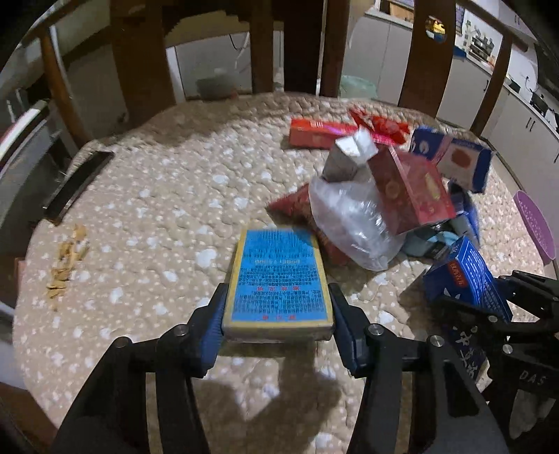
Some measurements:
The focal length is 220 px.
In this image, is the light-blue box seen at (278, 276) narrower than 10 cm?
yes
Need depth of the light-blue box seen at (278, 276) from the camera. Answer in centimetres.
11.8 cm
